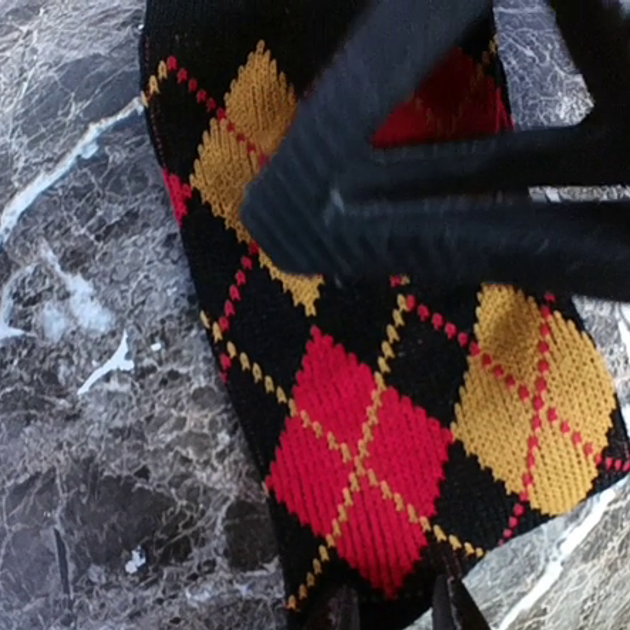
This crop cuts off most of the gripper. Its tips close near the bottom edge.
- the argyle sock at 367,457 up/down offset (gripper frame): 0.9 inches up.
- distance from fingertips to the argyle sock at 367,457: 1.3 inches.
